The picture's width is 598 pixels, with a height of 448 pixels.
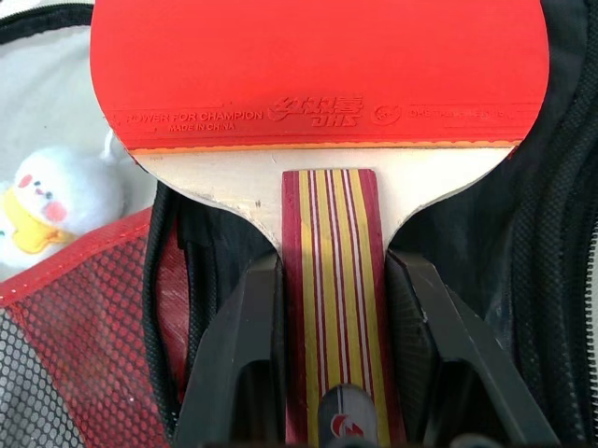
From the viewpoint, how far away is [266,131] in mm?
103

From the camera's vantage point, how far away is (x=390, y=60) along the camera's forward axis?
105 mm

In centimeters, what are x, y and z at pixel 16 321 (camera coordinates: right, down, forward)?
(-11.3, 3.9, 14.7)

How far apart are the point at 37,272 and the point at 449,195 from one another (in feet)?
0.52

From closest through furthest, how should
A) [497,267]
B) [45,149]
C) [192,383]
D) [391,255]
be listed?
[192,383], [391,255], [497,267], [45,149]

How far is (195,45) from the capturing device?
10.7 cm

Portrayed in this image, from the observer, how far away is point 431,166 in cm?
9.9

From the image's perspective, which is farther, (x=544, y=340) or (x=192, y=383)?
(x=544, y=340)

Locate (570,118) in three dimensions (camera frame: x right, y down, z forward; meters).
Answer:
(0.090, -0.035, 0.119)

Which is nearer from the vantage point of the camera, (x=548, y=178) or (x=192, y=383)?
(x=192, y=383)

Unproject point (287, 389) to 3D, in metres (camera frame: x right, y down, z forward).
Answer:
(-0.002, 0.032, 0.071)

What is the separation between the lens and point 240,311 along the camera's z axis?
0.07 meters

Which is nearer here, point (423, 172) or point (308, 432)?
point (308, 432)

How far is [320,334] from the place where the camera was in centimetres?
7.8

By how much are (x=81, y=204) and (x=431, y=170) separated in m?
0.14

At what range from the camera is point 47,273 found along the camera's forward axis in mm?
149

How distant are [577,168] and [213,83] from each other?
116 millimetres

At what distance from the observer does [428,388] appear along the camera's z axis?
0.06 metres

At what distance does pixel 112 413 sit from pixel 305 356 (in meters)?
0.10

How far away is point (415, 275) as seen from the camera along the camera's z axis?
7.3 cm

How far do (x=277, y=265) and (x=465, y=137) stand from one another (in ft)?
0.21

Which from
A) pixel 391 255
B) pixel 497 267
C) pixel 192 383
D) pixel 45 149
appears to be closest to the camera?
pixel 192 383

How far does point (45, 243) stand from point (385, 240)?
14.7 cm
